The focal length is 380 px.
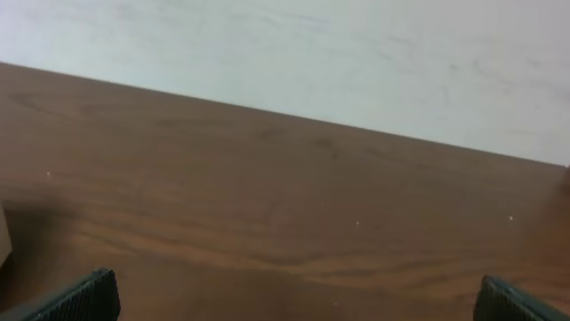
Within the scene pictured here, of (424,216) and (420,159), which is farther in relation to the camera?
(420,159)

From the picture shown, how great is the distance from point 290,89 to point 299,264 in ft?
1.097

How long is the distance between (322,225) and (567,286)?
0.866 feet

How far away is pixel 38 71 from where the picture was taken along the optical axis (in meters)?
0.583

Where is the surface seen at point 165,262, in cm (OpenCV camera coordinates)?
(-10.0, 8.6, 31.3)

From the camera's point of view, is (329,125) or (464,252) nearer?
(464,252)

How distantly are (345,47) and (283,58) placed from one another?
0.314 ft

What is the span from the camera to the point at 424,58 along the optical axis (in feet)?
1.883

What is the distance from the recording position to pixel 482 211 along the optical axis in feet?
1.572

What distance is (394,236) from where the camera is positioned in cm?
40.1

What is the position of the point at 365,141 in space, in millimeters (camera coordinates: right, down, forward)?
(128, -30, 593)

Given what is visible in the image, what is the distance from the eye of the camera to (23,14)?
1.800ft

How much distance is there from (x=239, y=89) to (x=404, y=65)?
0.261 meters

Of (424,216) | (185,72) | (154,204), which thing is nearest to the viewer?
(154,204)

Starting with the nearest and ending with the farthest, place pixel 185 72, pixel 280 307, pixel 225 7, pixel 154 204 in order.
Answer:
pixel 280 307
pixel 154 204
pixel 225 7
pixel 185 72

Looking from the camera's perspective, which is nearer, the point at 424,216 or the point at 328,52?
the point at 424,216

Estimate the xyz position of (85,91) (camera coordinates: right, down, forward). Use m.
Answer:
(-0.292, -0.101, 0.554)

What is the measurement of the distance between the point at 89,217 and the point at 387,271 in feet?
0.920

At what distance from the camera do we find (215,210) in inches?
15.05

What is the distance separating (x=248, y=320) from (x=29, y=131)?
1.159ft

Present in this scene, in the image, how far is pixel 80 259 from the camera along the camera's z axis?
29.9 cm

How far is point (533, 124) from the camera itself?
2.050 ft

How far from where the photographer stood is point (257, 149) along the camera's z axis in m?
0.507
